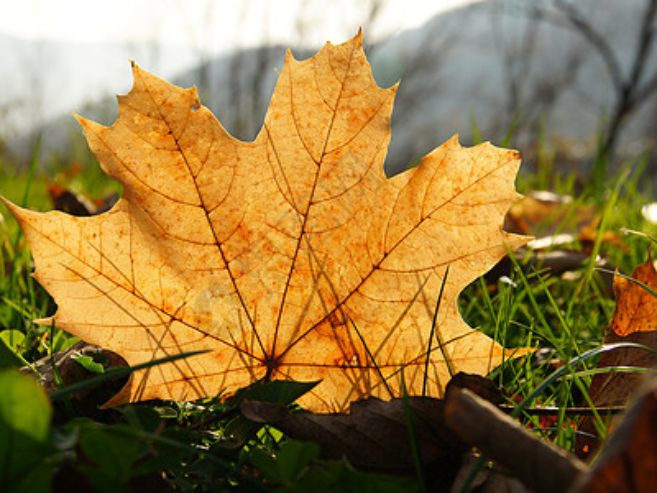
What's the 3D distance the small green leaf at pixel x=5, y=428 to the orange leaf fragment at pixel x=276, y=242?
1) 7.5 centimetres
2) 10.6 centimetres
Answer: 2) 10.6 centimetres
Estimate how far from the lens the small green leaf at pixel x=5, y=428 is.
1) 25.4 centimetres
2) 17.8 centimetres
3) 36.2 centimetres
Answer: 2) 17.8 centimetres
What's the camera's distance to the orange leaf fragment at pixel x=276, y=242?
1) 51.0 centimetres
2) 71.6 centimetres
3) 25.8 centimetres
4) 36.3 centimetres
Answer: 3) 25.8 centimetres
Range to the spot at pixel x=372, y=207?
1) 14.8 centimetres
2) 8.5 centimetres
3) 25.9 centimetres
4) 45.1 centimetres
Answer: 3) 25.9 centimetres
camera to the spot at pixel x=238, y=212 distance pls
1) 13.9 centimetres
2) 25.8 centimetres
Answer: 2) 25.8 centimetres
Please tell me the depth of the spot at pixel x=452, y=281 as seen from the camera.
1) 25.6 centimetres
2) 70.4 centimetres
3) 42.5 centimetres
4) 116.8 centimetres
Answer: 1) 25.6 centimetres
